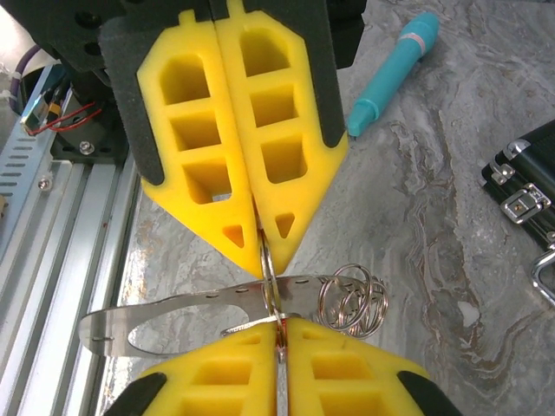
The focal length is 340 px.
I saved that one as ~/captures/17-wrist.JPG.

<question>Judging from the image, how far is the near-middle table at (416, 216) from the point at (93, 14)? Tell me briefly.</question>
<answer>That's roughly 31.5cm.</answer>
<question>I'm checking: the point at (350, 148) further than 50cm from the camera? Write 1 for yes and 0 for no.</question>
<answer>0</answer>
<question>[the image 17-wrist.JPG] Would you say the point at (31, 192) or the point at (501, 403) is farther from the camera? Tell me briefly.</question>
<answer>The point at (31, 192), by depth.</answer>
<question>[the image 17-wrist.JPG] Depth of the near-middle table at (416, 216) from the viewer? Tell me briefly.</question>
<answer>Looks like 33.5cm.</answer>
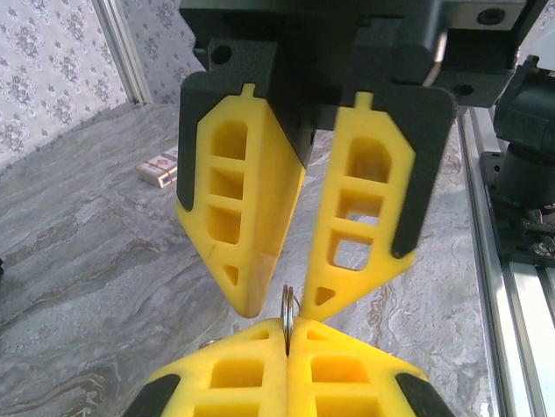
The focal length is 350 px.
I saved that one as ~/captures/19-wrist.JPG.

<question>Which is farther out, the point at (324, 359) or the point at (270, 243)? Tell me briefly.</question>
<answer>The farther one is the point at (270, 243).</answer>
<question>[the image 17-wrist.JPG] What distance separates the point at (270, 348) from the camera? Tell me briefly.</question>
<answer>Somewhere near 7.4cm.</answer>
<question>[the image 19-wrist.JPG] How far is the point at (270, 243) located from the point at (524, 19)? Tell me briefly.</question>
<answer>Around 9.1cm.</answer>
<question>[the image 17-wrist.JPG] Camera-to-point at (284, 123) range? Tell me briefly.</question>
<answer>Looks like 8.1cm.</answer>
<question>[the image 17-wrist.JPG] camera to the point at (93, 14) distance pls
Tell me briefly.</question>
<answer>That's 8.8cm.</answer>
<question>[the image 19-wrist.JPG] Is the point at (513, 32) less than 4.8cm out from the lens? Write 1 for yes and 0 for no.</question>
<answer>0</answer>
